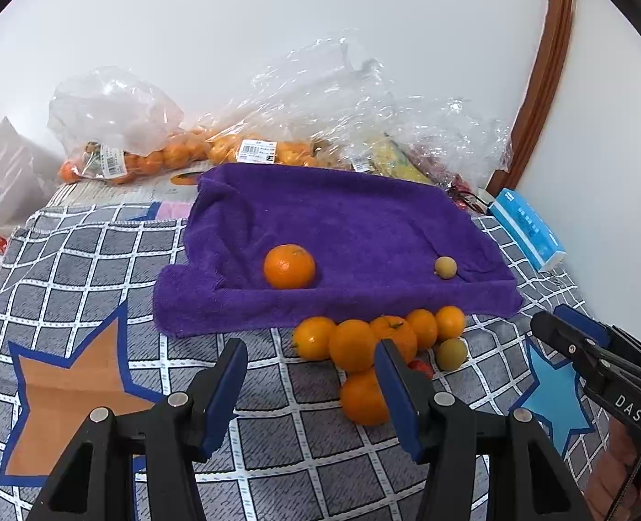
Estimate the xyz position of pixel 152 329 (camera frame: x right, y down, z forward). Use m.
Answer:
(-0.121, 0.049, 0.173)

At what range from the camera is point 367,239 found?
317 millimetres

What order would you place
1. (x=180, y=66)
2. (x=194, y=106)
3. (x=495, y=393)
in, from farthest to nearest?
(x=194, y=106)
(x=180, y=66)
(x=495, y=393)

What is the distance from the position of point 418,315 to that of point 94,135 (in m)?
0.360

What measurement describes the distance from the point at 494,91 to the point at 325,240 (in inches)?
23.43

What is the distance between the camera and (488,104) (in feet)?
1.670

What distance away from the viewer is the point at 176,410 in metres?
0.064

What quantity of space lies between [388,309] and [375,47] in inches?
17.82

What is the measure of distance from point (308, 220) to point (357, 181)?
0.347 feet

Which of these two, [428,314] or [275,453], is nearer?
[275,453]

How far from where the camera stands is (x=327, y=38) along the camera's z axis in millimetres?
302

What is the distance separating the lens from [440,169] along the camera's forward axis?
17.27 inches

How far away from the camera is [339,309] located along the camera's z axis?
0.207 metres

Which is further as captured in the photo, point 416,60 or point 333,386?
point 416,60

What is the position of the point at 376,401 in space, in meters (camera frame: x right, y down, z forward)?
(0.035, 0.085, 0.153)

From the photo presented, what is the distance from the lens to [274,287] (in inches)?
8.75

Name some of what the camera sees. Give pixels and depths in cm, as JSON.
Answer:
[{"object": "small yellow-green fruit", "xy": [445, 267], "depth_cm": 28.9}, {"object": "purple towel", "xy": [361, 225], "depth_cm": 33.6}]

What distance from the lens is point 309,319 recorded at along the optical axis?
195mm
